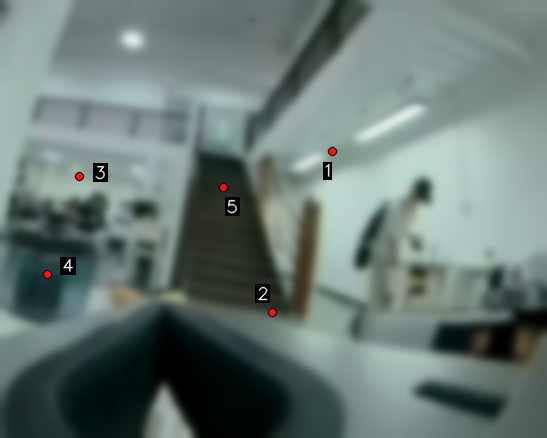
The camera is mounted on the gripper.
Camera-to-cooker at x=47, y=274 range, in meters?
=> 0.52 m
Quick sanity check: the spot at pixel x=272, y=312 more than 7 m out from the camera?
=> no
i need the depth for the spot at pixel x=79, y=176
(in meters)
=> 6.79 m
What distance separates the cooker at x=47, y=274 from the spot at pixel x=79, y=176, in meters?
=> 8.11 m
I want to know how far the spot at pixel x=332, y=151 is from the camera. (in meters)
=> 5.56 m
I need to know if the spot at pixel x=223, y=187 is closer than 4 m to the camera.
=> no
